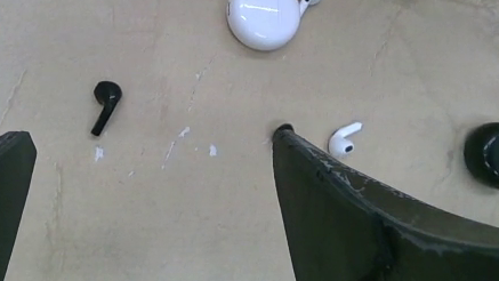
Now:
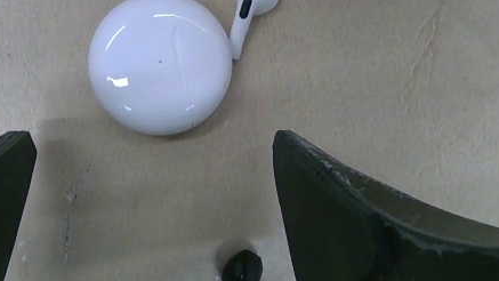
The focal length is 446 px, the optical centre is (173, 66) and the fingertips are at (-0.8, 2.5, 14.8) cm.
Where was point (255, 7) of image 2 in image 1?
out of view
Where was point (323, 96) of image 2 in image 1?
[333, 55]
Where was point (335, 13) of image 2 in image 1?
[343, 15]
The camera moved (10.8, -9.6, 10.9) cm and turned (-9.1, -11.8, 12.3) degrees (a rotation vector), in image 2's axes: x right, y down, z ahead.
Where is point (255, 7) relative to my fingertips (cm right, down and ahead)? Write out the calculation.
In image 1: out of view, so can't triangulate
Estimated depth ≈ 15.6 cm
Right of the camera = (x - centre x) · depth / focal length = (255 - 173) · 15.6 / 446 = 2.9 cm
Down from the camera = (y - centre y) · depth / focal length = (7 - 66) · 15.6 / 446 = -2.1 cm
From the fingertips = (right, down, depth) - fingertips = (2.9, -2.1, 15.6) - (-0.8, 2.5, 14.8) = (3.7, -4.6, 0.8) cm
Is that point where the fingertips would close? no
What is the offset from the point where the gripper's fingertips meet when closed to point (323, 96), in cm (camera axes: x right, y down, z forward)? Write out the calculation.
In image 1: (333, 55)
Lens distortion: small
Corrected for the turn = (333, 55) rotated by (9.1, 11.8, -12.3) degrees = (436, -71)
Parallax in y = -71 - 96 = -167 px
Pixels from centre = -71 - 66 = -137 px
Depth = (focal length · move down - pixels from centre · move ahead) / parallax = (446 · (-9.6) - (-137) · 10.9) / (-167) = (-4281.6 - (-1493.3)) / (-167) = -2788.3 / (-167) = 16.7 cm
Right of the camera = (x - centre x) · depth / focal length = (323 - 173) · 16.7 / 446 = 5.6 cm
Down from the camera = (y - centre y) · depth / focal length = (96 - 66) · 16.7 / 446 = 1.1 cm
From the fingertips = (right, down, depth) - fingertips = (5.6, 1.1, 16.7) - (-0.8, 2.5, 14.8) = (6.4, -1.4, 1.9) cm
Is that point where the fingertips would close? no
